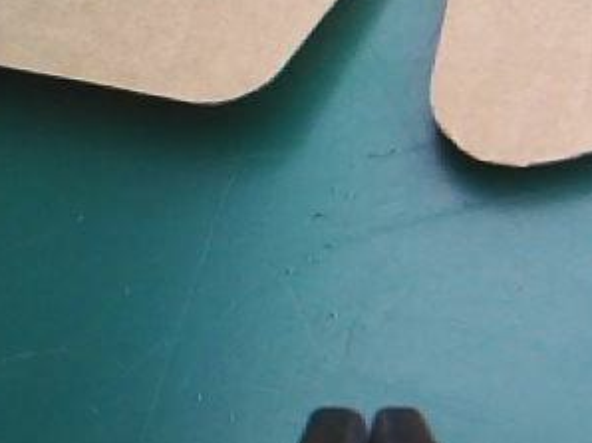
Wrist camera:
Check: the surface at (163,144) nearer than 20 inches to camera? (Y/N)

Y

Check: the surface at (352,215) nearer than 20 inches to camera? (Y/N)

Y

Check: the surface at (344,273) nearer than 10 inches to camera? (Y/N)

Y

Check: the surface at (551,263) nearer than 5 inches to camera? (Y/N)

N

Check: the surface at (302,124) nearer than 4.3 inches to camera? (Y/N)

N

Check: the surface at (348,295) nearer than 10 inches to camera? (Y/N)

Y

